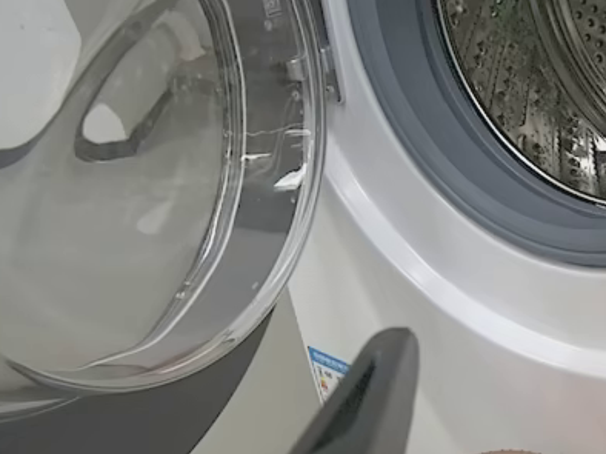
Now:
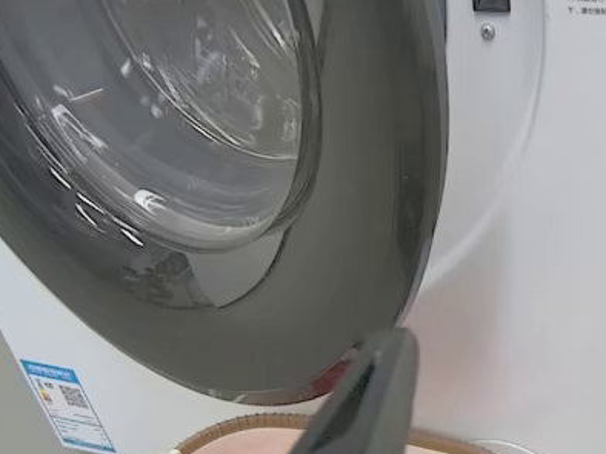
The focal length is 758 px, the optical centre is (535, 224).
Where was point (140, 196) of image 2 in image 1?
[450, 214]
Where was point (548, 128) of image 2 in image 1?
out of view
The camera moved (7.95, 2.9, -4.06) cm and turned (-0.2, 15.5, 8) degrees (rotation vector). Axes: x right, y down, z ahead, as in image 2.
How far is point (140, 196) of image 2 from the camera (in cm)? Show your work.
In image 1: (450, 214)
Lens distortion: small
With the camera's turn undone = (450, 214) rotated by (0.2, -15.5, -8) degrees = (230, 238)
Shift in x = 230 - 140 = 90 px
Pixels from centre = 230 - 535 = -305 px
Depth = (focal length · move right - pixels from centre · move ahead) / shift = (758 · 7.95 - (-305) · (-4.06)) / 90 = (6026.1 - 1238.3) / 90 = 4787.8 / 90 = 53.2 cm
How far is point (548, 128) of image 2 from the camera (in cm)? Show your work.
In image 1: out of view, so can't triangulate
Depth ≈ 43.3 cm
